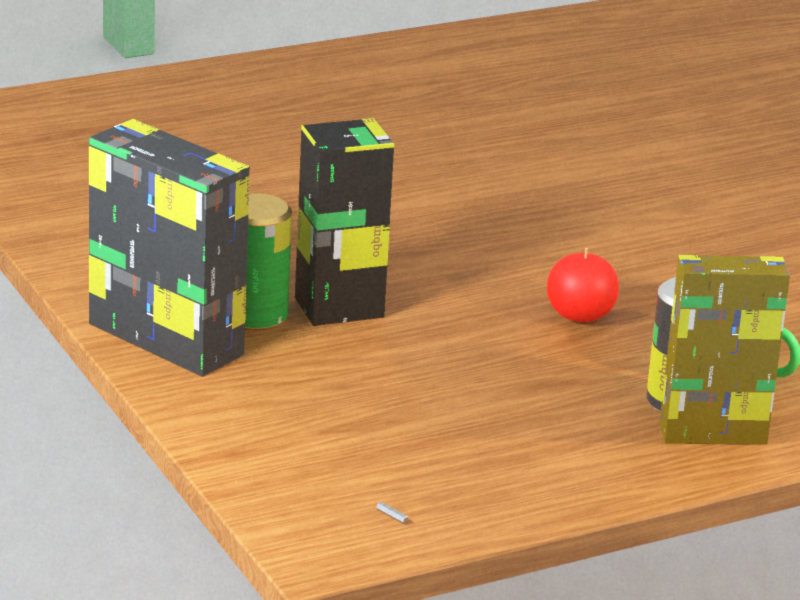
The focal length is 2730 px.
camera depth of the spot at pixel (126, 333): 2.7 m
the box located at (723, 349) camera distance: 2.5 m
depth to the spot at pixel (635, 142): 3.1 m
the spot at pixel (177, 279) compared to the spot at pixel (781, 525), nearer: the spot at pixel (177, 279)
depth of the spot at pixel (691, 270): 2.5 m
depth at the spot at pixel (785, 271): 2.5 m
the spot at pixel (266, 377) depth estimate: 2.6 m
